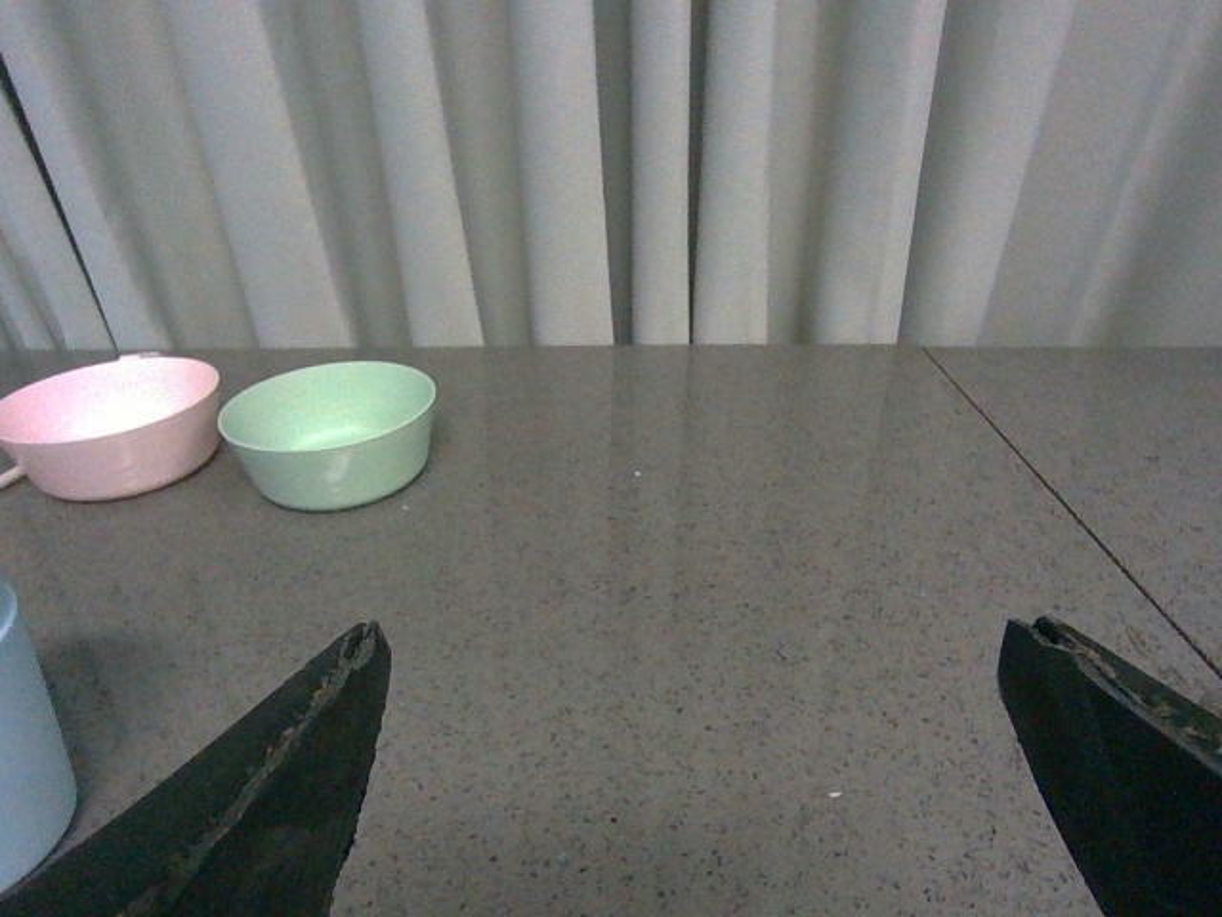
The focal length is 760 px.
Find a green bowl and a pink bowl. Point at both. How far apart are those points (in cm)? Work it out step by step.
Green bowl: at (358, 457), depth ≈ 39.0 cm
Pink bowl: at (121, 444), depth ≈ 40.1 cm
Difference in the image plane ≈ 13.1 cm
Depth difference = 40.1 - 39.0 = 1.1 cm
Distance = sqrt(difference in the image plane^2 + depth difference^2) = sqrt(13.1^2 + 1.1^2) = 13.1 cm
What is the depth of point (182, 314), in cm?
65.9
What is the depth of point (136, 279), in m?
0.63
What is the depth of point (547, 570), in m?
0.37
